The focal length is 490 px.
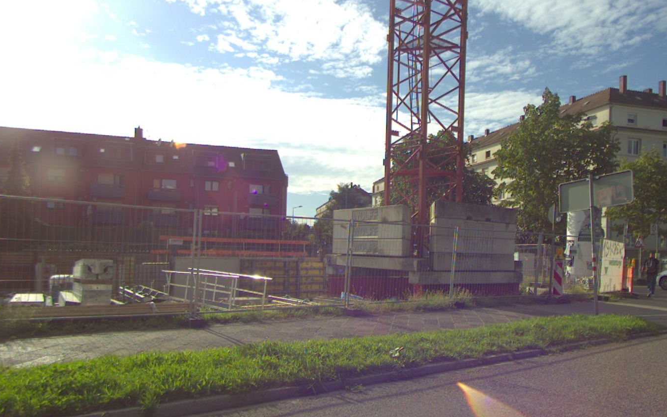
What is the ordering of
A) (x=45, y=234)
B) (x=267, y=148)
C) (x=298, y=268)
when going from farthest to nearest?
1. (x=267, y=148)
2. (x=45, y=234)
3. (x=298, y=268)

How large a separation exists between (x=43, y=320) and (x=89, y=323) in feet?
2.23

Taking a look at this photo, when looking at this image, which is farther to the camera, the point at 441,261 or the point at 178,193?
the point at 178,193

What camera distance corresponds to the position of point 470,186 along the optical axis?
3538cm

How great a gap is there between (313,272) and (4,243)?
2938 cm

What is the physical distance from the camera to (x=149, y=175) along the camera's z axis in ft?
182

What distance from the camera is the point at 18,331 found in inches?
278

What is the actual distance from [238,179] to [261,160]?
143 inches

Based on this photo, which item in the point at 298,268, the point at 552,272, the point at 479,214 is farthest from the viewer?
the point at 298,268

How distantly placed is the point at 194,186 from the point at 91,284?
47.2 meters

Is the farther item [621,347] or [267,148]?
[267,148]

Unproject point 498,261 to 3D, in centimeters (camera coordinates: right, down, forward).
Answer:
(557, 175, 1661)

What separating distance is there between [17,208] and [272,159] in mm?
31363

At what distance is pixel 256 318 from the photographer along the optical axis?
9.16 m

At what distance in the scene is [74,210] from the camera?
51908mm

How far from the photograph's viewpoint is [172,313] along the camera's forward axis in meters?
8.62

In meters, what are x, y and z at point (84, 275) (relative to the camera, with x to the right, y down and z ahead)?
(-5.38, 1.39, 10.22)

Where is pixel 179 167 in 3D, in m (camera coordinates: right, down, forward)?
(-17.84, -4.51, 55.93)

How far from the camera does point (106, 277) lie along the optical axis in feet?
35.5

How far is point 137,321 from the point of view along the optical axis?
26.7 ft

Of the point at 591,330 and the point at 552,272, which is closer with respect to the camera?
the point at 591,330

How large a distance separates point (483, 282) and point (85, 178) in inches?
1890

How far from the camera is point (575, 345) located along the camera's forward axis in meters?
8.19
